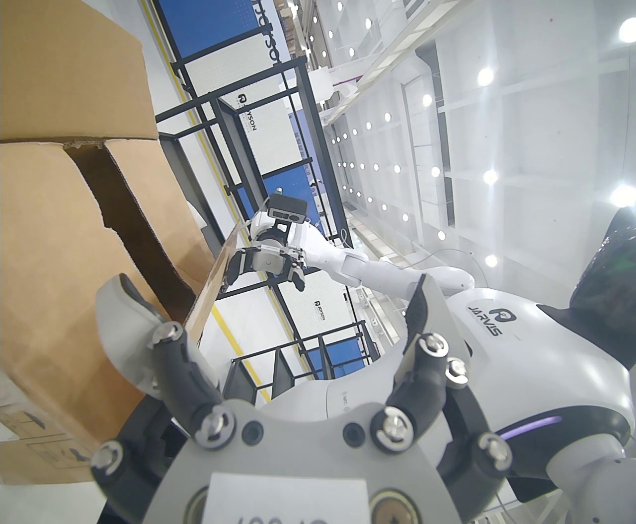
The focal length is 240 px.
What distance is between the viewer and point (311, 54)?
16.591 ft

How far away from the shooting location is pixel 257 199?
1024 mm

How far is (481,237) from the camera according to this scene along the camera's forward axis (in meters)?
4.639

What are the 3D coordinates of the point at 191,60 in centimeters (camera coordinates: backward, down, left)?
(-233.0, -213.7, 116.9)

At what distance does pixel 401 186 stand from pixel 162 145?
5.834m

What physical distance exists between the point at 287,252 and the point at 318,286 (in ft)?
10.319

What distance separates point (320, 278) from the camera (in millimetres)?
3518

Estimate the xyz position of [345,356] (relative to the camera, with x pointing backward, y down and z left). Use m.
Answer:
(-3.683, 1.396, -0.648)

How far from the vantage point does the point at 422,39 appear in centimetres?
401.0

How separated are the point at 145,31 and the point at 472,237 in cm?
591.7

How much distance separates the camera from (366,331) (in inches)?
67.35

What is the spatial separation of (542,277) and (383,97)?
493.9 centimetres

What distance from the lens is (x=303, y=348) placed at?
376.1 cm

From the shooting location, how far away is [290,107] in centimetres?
266.4

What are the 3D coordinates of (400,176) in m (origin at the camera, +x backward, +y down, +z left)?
(-5.767, -2.205, -2.362)

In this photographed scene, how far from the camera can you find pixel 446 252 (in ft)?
17.133

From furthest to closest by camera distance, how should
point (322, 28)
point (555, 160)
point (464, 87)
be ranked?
point (322, 28) > point (464, 87) > point (555, 160)

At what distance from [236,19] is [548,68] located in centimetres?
437.4

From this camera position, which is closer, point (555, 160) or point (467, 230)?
point (555, 160)

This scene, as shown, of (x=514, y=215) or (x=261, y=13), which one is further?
(x=514, y=215)

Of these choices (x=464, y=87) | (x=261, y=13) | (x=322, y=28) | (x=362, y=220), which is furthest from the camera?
(x=362, y=220)

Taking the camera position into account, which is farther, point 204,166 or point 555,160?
point 555,160

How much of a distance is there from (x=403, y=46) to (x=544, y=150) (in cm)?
305.6
